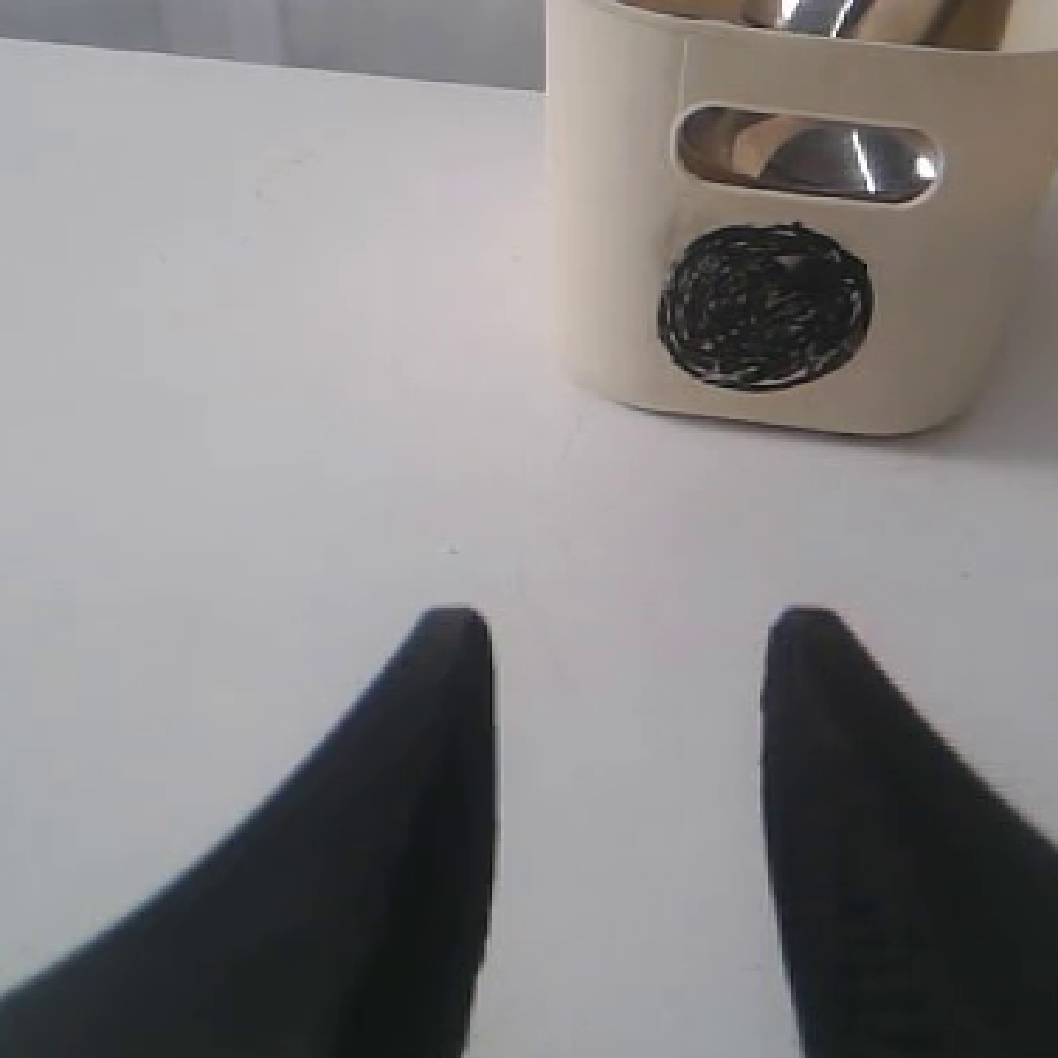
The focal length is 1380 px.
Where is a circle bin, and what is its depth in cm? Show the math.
Pixel: (724, 299)
Edge pixels: (548, 108), (1054, 168)
Apparent size = √((1054 - 548)² + (168 - 108)²) = 510 px
Physical size ≈ 15.5 cm
Depth = focal length · physical size / apparent size = 1380 · 15.5 / 510 = 41.9 cm
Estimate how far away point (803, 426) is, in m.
0.477
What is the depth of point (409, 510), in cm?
42.1
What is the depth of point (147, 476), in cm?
42.5
